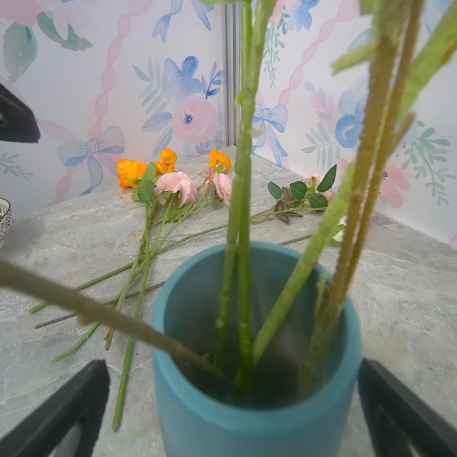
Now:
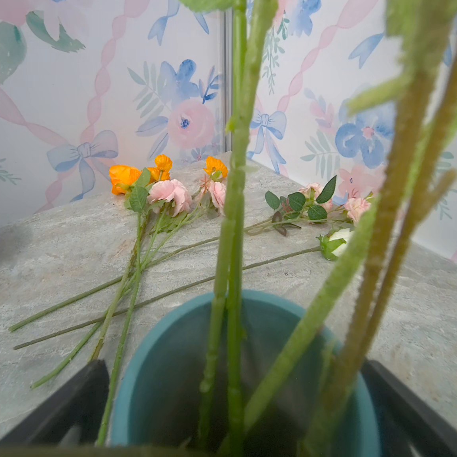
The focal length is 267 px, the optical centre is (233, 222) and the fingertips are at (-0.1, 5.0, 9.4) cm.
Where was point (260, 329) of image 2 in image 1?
[265, 277]
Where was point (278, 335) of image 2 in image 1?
[281, 279]
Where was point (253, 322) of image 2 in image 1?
[259, 271]
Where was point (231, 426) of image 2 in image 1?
[242, 359]
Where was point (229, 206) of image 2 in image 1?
[239, 166]
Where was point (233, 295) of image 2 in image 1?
[243, 243]
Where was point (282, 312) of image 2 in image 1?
[284, 257]
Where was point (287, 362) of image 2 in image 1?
[289, 295]
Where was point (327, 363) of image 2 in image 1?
[321, 291]
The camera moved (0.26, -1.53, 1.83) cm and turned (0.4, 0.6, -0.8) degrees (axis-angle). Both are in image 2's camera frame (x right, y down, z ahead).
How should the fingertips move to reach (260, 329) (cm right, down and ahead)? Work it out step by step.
Match in image 1: (265, 277)
Lens distortion: small
Without the rotation = (265, 277) rotated by (-0.4, -0.6, 0.8) degrees = (261, 279)
Shift in y = 279 - 329 = -50 px
Pixels from centre = 279 - 222 = 57 px
Depth = (focal length * move down - pixels from centre * move ahead) / shift = (267 * (-1.53) - 57 * 1.83) / (-50) = (-408.51 - 104.31) / (-50) = -512.82 / (-50) = 10.3 cm
Right of the camera ≈ 1.0 cm
Down from the camera ≈ 3.9 cm
Offset = (right, down, depth) - fingertips = (1.0, 3.9, 10.3) - (-0.1, 5.0, 9.4) = (1.1, -1.1, 0.9) cm
Would the fingertips close on that exact spot? maybe
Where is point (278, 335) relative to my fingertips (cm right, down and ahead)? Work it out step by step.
Match in image 1: (281, 279)
Lens distortion: small
Without the rotation = (281, 279) rotated by (-0.4, -0.6, 0.8) degrees = (277, 281)
Shift in y = 281 - 335 = -54 px
Pixels from centre = 281 - 222 = 59 px
Depth = (focal length * move down - pixels from centre * move ahead) / shift = (267 * (-1.53) - 59 * 1.83) / (-54) = (-408.51 - 107.97) / (-54) = -516.48 / (-54) = 9.6 cm
Right of the camera ≈ 1.6 cm
Down from the camera ≈ 3.8 cm
Offset = (right, down, depth) - fingertips = (1.6, 3.8, 9.6) - (-0.1, 5.0, 9.4) = (1.7, -1.2, 0.2) cm
Would the fingertips close on that exact spot? maybe
